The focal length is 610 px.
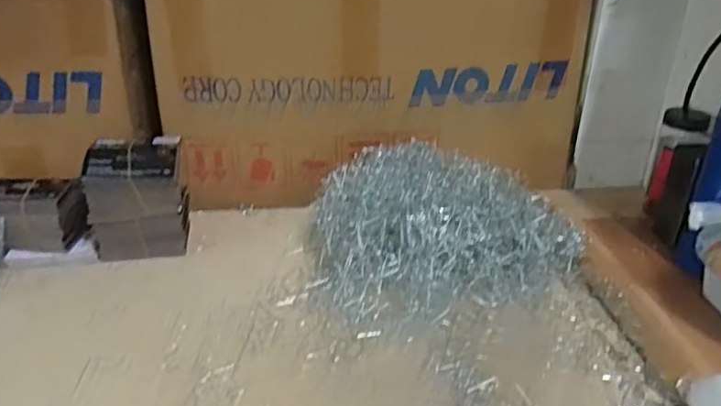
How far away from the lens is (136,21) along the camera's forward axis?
753 mm

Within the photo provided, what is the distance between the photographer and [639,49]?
831 mm

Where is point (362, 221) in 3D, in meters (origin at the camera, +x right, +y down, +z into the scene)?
(0.002, 0.020, 0.676)

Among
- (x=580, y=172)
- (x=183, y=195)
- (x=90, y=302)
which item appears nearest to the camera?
(x=90, y=302)

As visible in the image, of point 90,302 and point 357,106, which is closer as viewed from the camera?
point 90,302

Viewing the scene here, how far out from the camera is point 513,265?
0.683 metres

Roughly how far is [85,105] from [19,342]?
0.310m

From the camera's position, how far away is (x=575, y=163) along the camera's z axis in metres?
0.901

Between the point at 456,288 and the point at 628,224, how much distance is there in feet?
1.028

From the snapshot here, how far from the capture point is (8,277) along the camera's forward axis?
69.1 cm

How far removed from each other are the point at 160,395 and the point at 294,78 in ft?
1.384

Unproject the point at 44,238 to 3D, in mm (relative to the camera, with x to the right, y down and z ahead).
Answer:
(-366, 41, 706)

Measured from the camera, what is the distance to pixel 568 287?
69.2 centimetres

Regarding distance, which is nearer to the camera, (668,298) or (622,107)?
(668,298)

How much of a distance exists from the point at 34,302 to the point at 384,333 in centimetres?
38.1

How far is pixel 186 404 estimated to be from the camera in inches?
20.69

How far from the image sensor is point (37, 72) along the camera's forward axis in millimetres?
749

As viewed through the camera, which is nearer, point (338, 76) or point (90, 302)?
point (90, 302)

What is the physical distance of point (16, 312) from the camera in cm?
65.2

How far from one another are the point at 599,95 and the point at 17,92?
2.521ft

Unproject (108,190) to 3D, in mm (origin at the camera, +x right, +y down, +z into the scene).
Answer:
(-277, -14, 669)

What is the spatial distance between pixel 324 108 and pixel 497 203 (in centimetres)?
27.0

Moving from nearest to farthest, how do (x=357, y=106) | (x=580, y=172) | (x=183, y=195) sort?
(x=183, y=195) → (x=357, y=106) → (x=580, y=172)
